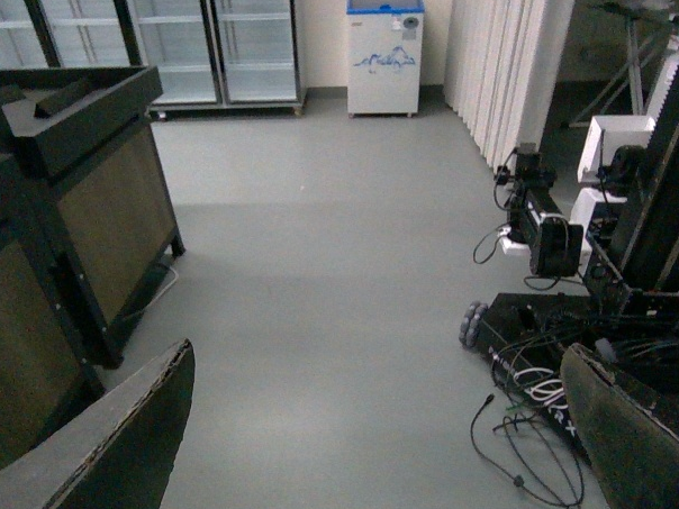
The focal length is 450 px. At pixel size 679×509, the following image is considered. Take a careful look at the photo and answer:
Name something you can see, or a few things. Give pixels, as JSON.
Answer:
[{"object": "white chest freezer", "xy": [386, 52]}]

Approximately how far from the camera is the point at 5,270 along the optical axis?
3.037 feet

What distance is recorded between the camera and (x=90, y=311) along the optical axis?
3.887 ft

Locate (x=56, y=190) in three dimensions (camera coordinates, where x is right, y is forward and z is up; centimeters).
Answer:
(-69.0, 108.7, 15.6)

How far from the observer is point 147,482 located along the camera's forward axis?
3.17 inches

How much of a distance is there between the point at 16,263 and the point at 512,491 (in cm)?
113.3

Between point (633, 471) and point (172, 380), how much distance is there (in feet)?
0.284

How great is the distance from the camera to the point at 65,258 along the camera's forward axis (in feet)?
3.629

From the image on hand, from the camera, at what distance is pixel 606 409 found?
0.277 ft

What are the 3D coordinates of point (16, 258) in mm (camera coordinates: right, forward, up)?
(-696, 957, -10)

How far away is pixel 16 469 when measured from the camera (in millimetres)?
64

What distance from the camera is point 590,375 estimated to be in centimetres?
9.0

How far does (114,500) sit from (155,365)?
24mm

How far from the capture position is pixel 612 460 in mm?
84
